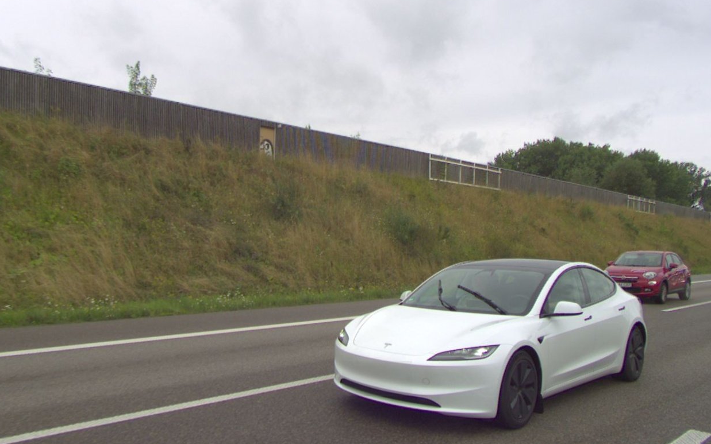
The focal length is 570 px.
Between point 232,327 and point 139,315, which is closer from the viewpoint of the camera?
point 232,327

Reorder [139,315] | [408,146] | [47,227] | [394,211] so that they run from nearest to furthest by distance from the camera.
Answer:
1. [139,315]
2. [47,227]
3. [394,211]
4. [408,146]

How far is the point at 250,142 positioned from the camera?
30.7 meters

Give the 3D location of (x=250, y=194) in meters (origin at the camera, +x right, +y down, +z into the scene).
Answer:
(-4.77, -1.21, 25.60)

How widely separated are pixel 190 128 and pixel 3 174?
11.7 m

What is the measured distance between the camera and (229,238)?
20683 mm

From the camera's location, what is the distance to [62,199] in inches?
715

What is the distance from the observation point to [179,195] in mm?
22022

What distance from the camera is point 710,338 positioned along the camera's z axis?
10.8 meters

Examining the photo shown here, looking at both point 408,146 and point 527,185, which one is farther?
point 527,185

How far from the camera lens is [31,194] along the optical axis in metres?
17.6

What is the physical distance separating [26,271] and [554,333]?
43.7 ft

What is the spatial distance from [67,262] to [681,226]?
258ft

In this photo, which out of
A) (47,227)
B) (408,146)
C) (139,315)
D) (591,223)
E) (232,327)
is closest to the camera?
(232,327)

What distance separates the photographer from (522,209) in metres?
45.6

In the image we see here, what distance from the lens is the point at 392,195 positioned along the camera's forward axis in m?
34.5

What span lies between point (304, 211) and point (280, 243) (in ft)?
13.4

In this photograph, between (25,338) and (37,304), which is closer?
(25,338)

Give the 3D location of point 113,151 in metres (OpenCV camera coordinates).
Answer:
(-10.07, -2.87, 22.75)

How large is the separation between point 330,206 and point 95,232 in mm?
13018

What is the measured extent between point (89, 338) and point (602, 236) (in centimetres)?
4946

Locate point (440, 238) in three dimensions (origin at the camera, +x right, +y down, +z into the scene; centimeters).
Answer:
(440, 86, 3112)

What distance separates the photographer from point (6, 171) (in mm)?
17479
